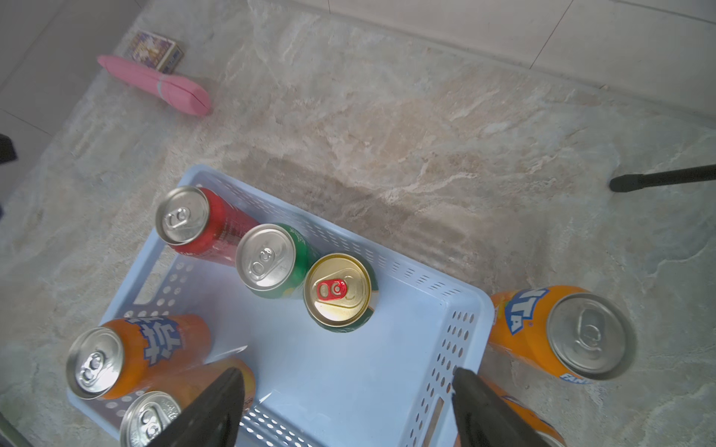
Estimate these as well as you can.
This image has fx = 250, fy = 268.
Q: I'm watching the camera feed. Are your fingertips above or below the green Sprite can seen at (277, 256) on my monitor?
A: In the photo, the fingertips are below the green Sprite can seen at (277, 256).
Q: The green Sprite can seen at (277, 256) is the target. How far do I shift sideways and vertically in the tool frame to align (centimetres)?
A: Go 6.2 cm left and 2.4 cm down.
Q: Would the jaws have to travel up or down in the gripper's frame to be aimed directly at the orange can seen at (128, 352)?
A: Move the gripper down.
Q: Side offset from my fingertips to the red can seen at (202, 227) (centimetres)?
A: Best guess: 13.6 cm left.
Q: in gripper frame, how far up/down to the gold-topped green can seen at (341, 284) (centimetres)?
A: Go 3.6 cm down.
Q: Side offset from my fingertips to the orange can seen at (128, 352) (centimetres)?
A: Best guess: 19.3 cm left.
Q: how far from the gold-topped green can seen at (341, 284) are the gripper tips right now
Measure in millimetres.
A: I estimate 110 mm.
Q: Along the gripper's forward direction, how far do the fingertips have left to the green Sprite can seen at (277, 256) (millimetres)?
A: About 125 mm.
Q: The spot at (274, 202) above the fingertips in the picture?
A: Yes.
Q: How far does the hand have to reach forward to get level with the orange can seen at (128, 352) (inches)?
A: 3.6 in ahead.
